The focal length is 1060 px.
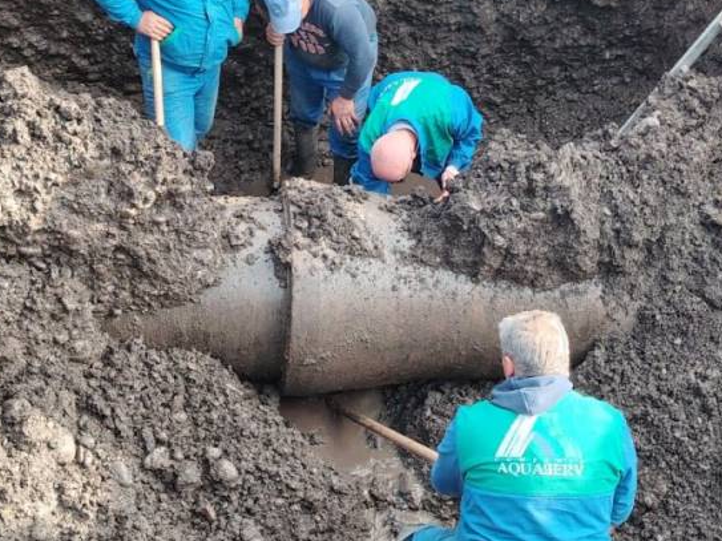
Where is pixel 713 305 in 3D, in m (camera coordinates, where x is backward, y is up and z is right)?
(-4.18, -0.14, 1.42)

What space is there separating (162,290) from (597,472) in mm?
1713

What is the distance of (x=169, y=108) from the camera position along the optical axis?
5.12 metres

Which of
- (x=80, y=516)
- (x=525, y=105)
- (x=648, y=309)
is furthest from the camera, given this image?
(x=525, y=105)

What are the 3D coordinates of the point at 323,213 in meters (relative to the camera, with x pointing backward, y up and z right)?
(-4.08, 0.22, -0.14)

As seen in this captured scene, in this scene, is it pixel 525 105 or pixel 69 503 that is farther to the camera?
pixel 525 105

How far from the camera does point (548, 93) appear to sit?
6.36m

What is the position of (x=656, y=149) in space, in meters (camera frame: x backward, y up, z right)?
(-4.27, 0.50, 1.21)

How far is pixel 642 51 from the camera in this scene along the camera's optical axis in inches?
244

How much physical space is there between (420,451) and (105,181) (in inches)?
59.9

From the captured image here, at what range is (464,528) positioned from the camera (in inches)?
130

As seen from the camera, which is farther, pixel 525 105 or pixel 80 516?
pixel 525 105

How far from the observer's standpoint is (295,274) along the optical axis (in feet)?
13.0

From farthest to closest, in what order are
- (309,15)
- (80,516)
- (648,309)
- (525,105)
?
(525,105), (309,15), (648,309), (80,516)

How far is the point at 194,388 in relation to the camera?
3.94m

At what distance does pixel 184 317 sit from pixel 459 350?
3.55 feet

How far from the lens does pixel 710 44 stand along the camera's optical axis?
551cm

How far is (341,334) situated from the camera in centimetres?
405

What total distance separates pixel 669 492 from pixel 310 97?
2776 millimetres

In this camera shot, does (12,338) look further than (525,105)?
No

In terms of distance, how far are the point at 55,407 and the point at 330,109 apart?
92.5 inches

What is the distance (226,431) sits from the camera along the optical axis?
3.91 meters

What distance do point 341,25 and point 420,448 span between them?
207cm
